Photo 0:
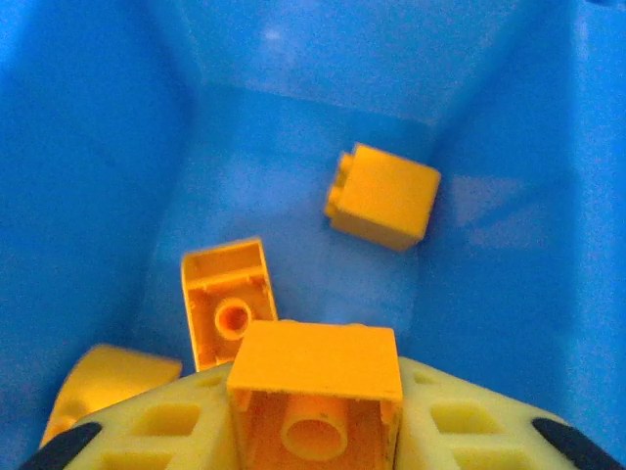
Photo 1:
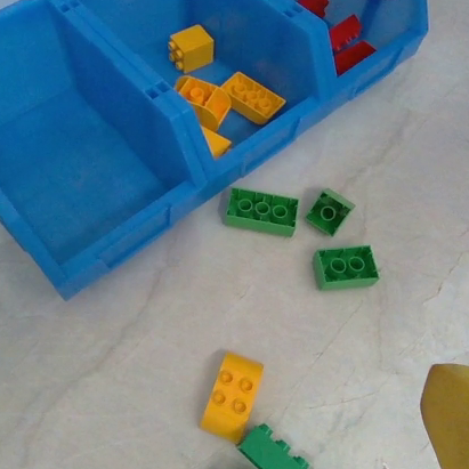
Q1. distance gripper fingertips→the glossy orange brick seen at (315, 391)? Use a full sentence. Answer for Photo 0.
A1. From the end effector fingertips to the glossy orange brick seen at (315, 391) it is 2.8 cm.

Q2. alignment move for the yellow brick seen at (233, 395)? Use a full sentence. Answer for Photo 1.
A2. You point straight at the yellow brick seen at (233, 395) after moving 3.0 cm right and 19.3 cm down.

